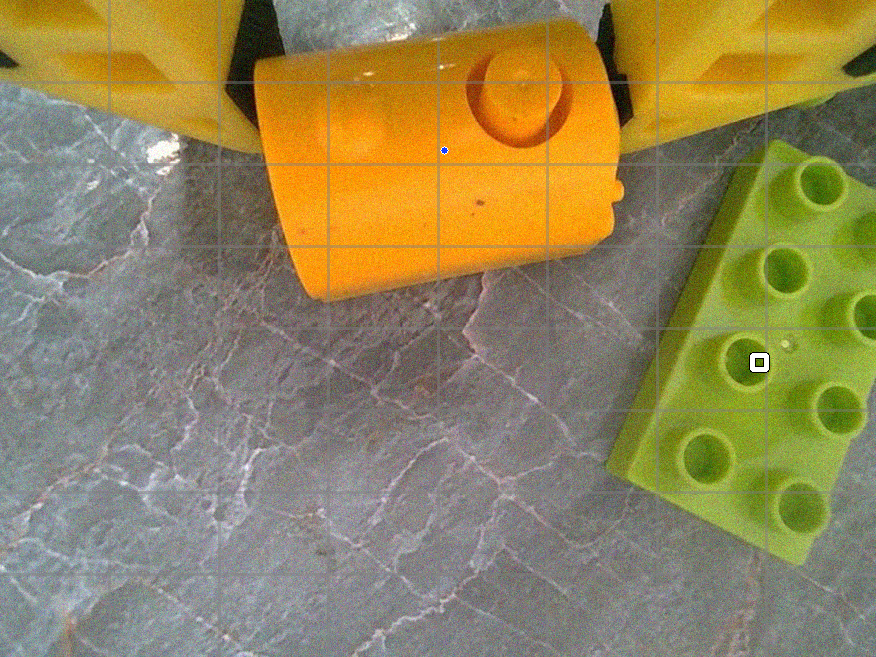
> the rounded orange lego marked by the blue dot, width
Around 31 mm.
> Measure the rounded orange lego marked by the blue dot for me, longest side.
Around 44 mm.
